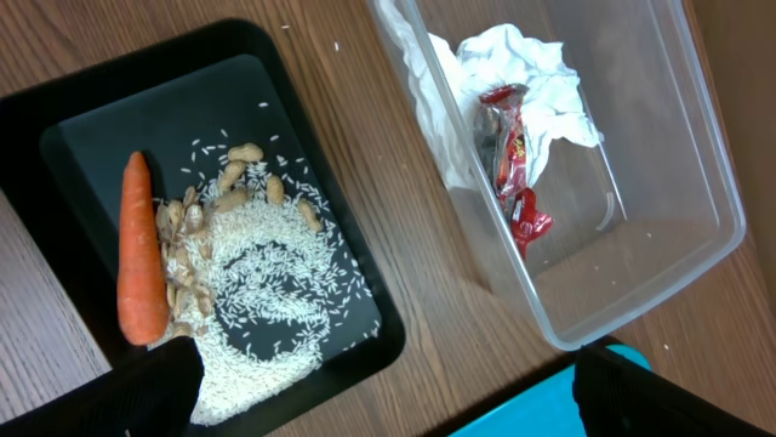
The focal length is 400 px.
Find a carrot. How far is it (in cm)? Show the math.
Pixel: (141, 290)
Edge pixels: (127, 164), (147, 343)
Size in pixels = √((147 - 127)² + (343 - 164)²) = 180 px
Physical size ≈ 12.7 cm
Depth = focal length × physical size / size in pixels = 400 × 12.7 / 180 = 28.2 cm
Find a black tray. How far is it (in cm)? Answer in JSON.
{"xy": [68, 216], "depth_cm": 27.4}
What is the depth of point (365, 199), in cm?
32.8
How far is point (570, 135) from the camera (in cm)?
34.0
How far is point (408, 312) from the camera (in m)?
0.34
